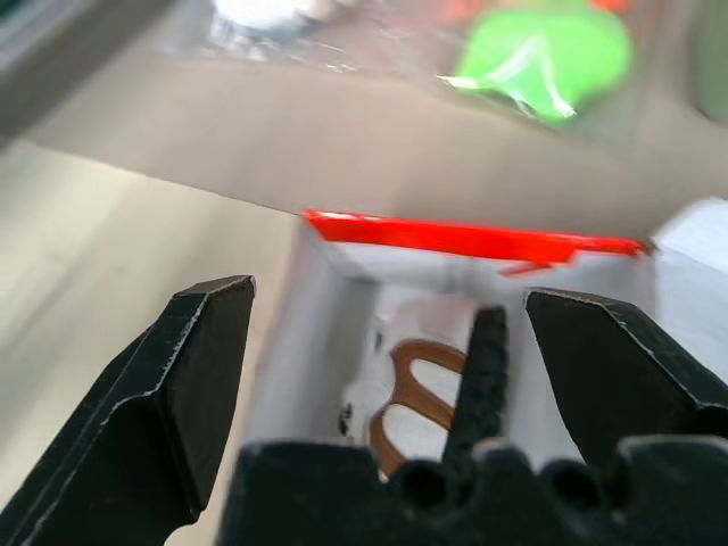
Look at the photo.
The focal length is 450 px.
[request] What's the distance to the shoe located at (428, 330) from the camera position?
[reply] 21 centimetres.
[request] What's the as-the-crow-flies distance from the point at (457, 398) to the point at (585, 270)?
[reply] 7 centimetres.
[request] need distance the shoe located at (428, 330) to the point at (514, 138)
[reply] 15 centimetres.
[request] Checking: how far is the point at (457, 398) from my camera right now?
[reply] 19 centimetres.
[request] What distance separates the point at (33, 149) from the camera?
[reply] 36 centimetres.
[request] Find the real distance, not the image one, between the point at (133, 183) and the point at (99, 74).
[reply] 13 centimetres.
[request] distance camera the point at (514, 138)
[reply] 29 centimetres.
[request] I need to know which is nearer the camera, the point at (99, 74) or the point at (585, 270).
[reply] The point at (585, 270).
